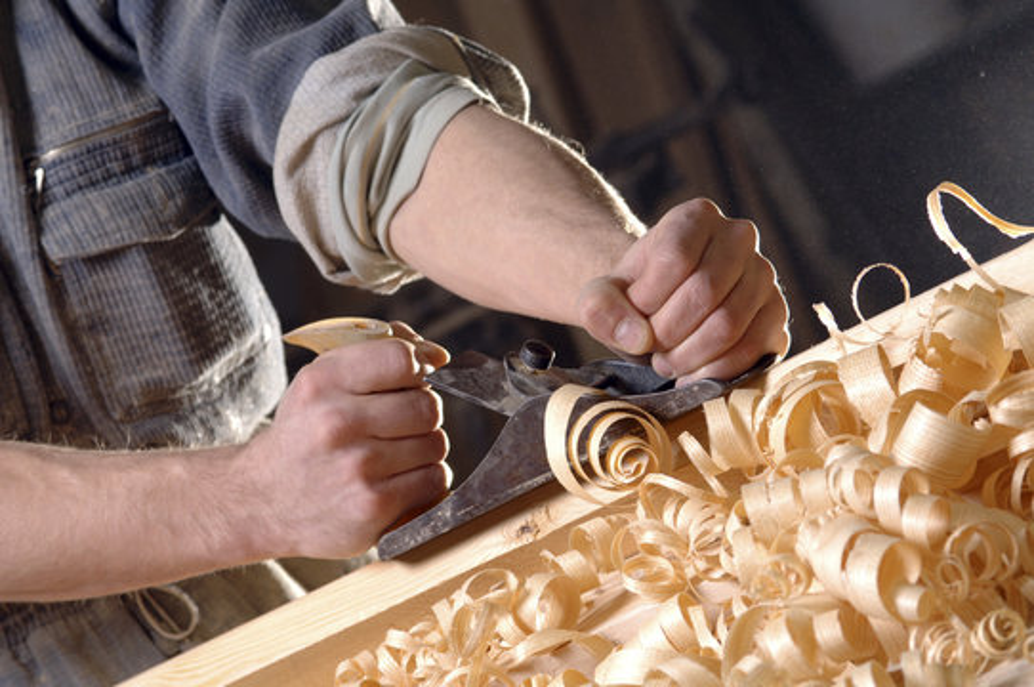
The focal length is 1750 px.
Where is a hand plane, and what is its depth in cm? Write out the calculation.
Pixel: (525, 418)
Endpoints: (384, 533), (773, 357)
Apparent size = √((773 - 384)² + (533 - 357)²) = 427 px
Actual size ≈ 21.1 cm
Depth = focal length × actual size / apparent size = 1750 × 21.1 / 427 = 86.5 cm
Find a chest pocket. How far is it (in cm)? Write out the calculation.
Pixel: (149, 270)
Endpoints: (96, 136), (199, 403)
Apparent size = √((199 - 96)² + (403 - 136)²) = 286 px
Actual size ≈ 20.5 cm
Depth = focal length × actual size / apparent size = 1750 × 20.5 / 286 = 125.4 cm
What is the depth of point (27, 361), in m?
1.205
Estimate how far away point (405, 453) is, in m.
0.941
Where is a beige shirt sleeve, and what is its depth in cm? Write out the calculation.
Pixel: (376, 142)
Endpoints: (306, 249), (449, 33)
Apparent size = √((449 - 306)² + (249 - 33)²) = 259 px
Actual size ≈ 16.8 cm
Depth = focal length × actual size / apparent size = 1750 × 16.8 / 259 = 113.5 cm
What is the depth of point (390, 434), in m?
0.938
